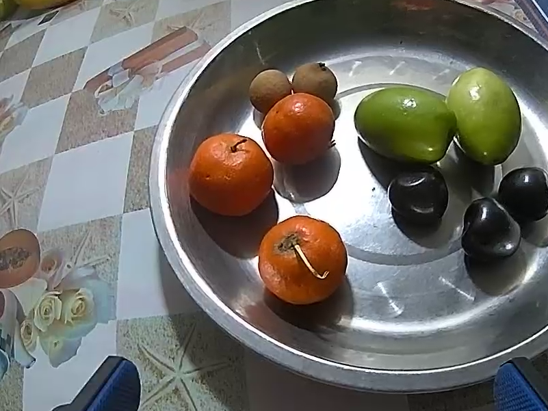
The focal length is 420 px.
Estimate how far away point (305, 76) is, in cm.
21.5
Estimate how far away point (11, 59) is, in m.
0.316
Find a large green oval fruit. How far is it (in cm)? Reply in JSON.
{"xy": [409, 123], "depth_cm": 17.9}
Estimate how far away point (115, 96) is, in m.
0.261
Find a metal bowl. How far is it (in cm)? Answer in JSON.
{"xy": [416, 318], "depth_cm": 17.7}
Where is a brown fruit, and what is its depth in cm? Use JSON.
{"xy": [317, 80], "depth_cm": 21.4}
